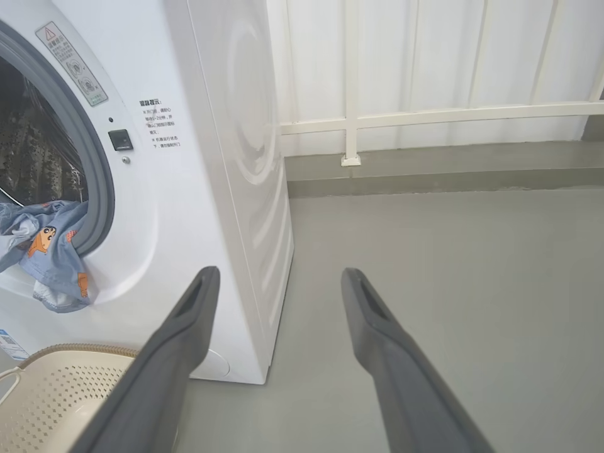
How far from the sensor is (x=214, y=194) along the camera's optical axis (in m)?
0.348

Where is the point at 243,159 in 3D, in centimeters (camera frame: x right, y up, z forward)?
(-8.7, 9.8, 45.0)

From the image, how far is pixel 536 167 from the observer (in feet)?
3.665

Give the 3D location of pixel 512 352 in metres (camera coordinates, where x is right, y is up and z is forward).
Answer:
(0.393, -0.237, 0.593)

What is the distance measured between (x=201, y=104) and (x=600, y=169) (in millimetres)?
1319

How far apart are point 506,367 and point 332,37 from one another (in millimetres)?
1078

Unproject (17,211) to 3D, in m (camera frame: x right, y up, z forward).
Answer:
(-0.450, 0.026, 0.439)

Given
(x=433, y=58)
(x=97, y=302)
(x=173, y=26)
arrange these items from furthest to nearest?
(x=433, y=58)
(x=97, y=302)
(x=173, y=26)

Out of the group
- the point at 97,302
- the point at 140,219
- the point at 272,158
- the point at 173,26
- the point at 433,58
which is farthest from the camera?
the point at 433,58

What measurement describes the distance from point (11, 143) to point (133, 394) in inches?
26.27

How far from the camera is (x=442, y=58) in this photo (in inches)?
44.32

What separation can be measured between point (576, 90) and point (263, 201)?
4.027 ft

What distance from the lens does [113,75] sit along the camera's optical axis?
0.283 metres

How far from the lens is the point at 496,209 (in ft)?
3.412

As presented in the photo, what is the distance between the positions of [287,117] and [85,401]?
1.107m

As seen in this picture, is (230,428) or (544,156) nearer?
(230,428)

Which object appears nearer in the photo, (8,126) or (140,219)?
(140,219)

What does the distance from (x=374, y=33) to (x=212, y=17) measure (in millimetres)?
935

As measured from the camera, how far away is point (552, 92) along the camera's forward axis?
1.149m

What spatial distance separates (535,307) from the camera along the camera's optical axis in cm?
68.2

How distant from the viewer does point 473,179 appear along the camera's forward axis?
1143 mm

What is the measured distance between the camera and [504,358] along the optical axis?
0.585 metres

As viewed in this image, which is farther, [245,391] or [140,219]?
[245,391]
